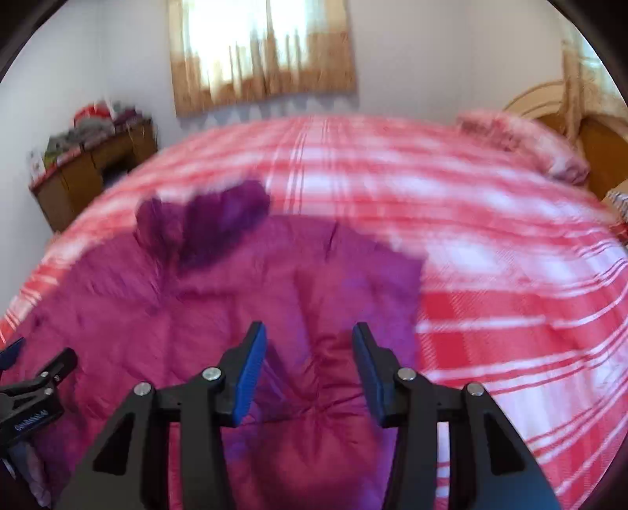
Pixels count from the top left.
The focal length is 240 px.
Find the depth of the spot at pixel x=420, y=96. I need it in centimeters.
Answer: 140.4 centimeters
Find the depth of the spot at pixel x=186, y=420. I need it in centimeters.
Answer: 5.0 centimeters
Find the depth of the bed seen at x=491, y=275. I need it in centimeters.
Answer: 19.2 centimeters
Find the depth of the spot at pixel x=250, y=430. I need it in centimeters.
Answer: 10.7 centimeters
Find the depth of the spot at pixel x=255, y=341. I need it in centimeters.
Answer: 9.7 centimeters
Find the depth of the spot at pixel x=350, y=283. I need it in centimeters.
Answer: 16.3 centimeters
